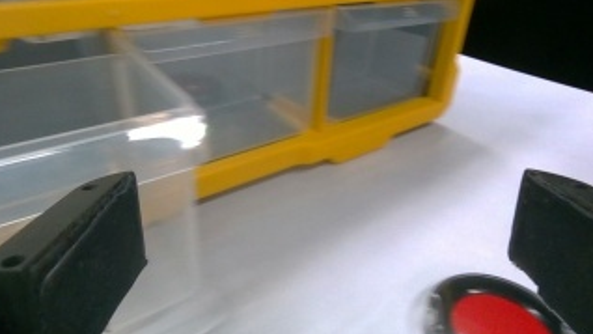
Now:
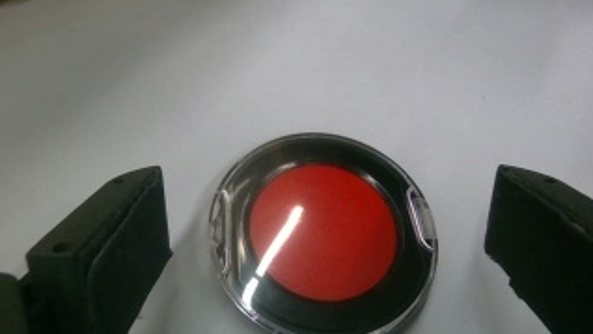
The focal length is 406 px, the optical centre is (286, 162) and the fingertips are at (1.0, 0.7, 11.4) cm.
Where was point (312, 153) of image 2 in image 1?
[490, 287]
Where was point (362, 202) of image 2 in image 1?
[529, 323]
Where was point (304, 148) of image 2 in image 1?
[486, 283]
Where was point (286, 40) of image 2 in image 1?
[465, 218]
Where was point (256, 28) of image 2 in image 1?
[444, 208]
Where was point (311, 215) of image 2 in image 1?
[494, 323]
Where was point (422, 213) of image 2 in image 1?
out of view
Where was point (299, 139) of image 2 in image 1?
[482, 276]
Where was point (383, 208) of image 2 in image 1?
[544, 330]
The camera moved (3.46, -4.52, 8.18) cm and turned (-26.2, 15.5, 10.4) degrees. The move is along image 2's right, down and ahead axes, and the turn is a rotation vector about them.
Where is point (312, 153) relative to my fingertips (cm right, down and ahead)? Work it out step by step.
Same point in image 1: (490, 287)
Lens distortion: small
Without the rotation = (490, 287) rotated by (26.2, -15.5, -10.4) degrees = (364, 69)
Shift in y = 69 - 153 = -84 px
Pixels from centre = 69 - 162 = -93 px
Depth = (focal length * move down - pixels from centre * move ahead) / shift = (406 * (-4.52) - (-93) * 8.18) / (-84) = (-1835.12 - (-760.74)) / (-84) = -1074.38 / (-84) = 12.8 cm
Right of the camera = (x - centre x) * depth / focal length = (312 - 286) * 12.8 / 406 = 0.8 cm
Down from the camera = (y - centre y) * depth / focal length = (153 - 162) * 12.8 / 406 = -0.3 cm
Offset = (right, down, depth) - fingertips = (0.8, -0.3, 12.8) - (1.0, 0.7, 11.4) = (-0.2, -1.0, 1.4) cm
If I closed now, would that point be between the fingertips? no
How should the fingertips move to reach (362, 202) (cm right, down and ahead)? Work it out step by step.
Same point in image 1: (529, 323)
Lens distortion: small
Without the rotation = (529, 323) rotated by (26.2, -15.5, -10.4) degrees = (395, 93)
Shift in y = 93 - 202 = -109 px
Pixels from centre = 93 - 162 = -69 px
Depth = (focal length * move down - pixels from centre * move ahead) / shift = (406 * (-4.52) - (-69) * 8.18) / (-109) = (-1835.12 - (-564.42)) / (-109) = -1270.7 / (-109) = 11.7 cm
Right of the camera = (x - centre x) * depth / focal length = (362 - 286) * 11.7 / 406 = 2.2 cm
Down from the camera = (y - centre y) * depth / focal length = (202 - 162) * 11.7 / 406 = 1.2 cm
Offset = (right, down, depth) - fingertips = (2.2, 1.2, 11.7) - (1.0, 0.7, 11.4) = (1.2, 0.5, 0.3) cm
If I closed now, would that point be between the fingertips? yes
